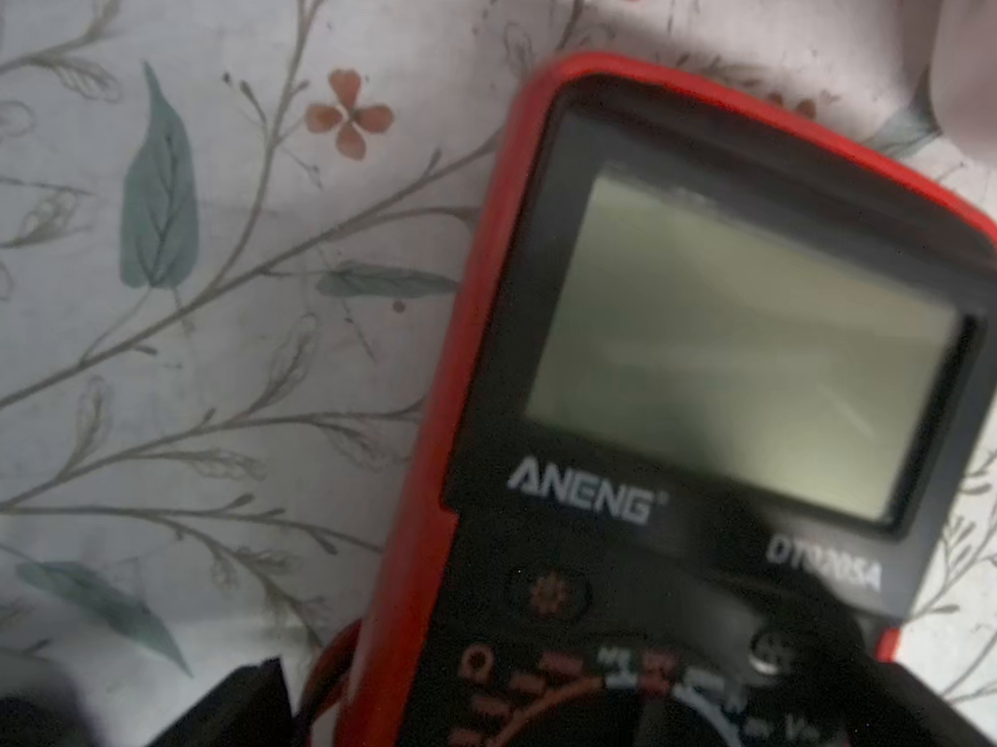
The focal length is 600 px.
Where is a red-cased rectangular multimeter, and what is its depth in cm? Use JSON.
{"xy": [736, 324], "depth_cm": 8.8}
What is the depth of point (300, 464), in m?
0.114
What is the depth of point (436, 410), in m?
0.089
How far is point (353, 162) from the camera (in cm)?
10.9
